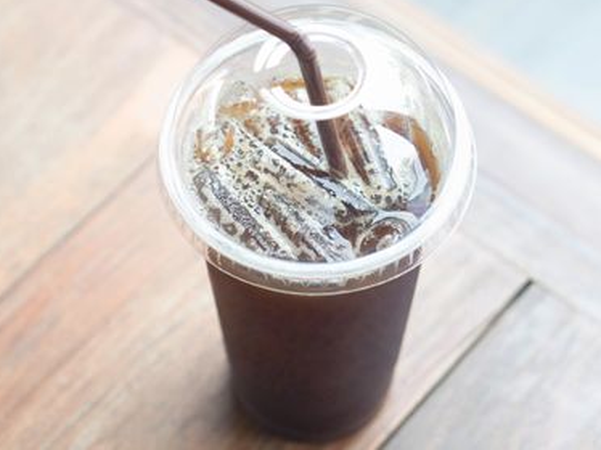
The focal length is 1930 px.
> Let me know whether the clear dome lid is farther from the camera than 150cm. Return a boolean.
false
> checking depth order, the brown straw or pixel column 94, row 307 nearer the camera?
the brown straw
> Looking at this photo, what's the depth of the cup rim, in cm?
60.8cm
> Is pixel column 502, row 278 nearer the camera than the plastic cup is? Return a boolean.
false
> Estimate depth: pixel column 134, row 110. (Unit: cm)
80.4cm
